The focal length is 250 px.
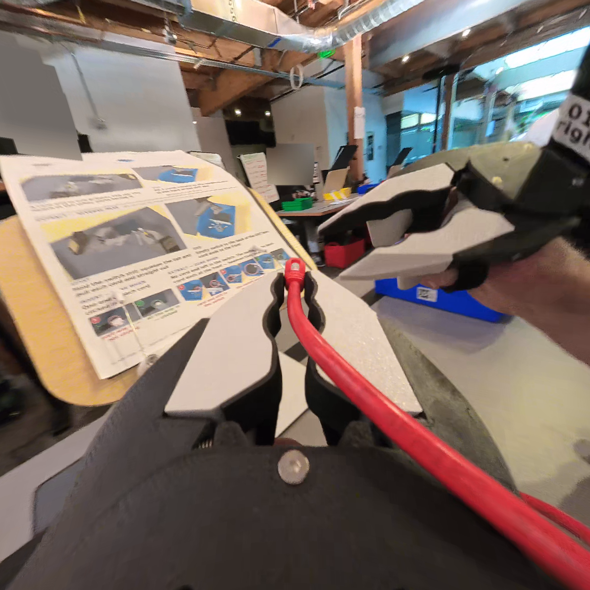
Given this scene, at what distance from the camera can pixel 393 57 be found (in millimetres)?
3602

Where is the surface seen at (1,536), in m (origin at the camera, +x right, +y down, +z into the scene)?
(-0.333, 0.275, 0.282)

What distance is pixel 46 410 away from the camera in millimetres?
1509

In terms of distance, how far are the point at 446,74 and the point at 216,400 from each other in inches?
161.41

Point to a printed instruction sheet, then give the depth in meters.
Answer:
(127, 242), 0.299 meters

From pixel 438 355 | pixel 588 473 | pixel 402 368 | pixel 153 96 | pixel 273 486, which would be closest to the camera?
pixel 273 486

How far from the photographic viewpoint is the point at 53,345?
0.746 feet

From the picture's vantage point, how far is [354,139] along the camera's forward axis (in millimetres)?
4130

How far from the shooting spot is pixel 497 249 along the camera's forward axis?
5.48 inches

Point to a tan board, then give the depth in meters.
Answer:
(32, 319), 0.231 meters

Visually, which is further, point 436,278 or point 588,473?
point 588,473

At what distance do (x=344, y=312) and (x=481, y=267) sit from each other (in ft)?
0.38

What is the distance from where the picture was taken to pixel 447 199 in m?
0.19

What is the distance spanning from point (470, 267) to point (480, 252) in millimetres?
19

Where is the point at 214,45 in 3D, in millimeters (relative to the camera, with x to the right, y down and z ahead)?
(-1330, -4106, 4081)

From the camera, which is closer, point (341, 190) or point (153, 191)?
point (153, 191)

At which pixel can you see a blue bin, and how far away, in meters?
(447,303), 0.537 meters

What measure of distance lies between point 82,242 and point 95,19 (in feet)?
13.33

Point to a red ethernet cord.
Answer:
(351, 376)

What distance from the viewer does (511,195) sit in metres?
0.15

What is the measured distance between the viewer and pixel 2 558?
0.861 feet
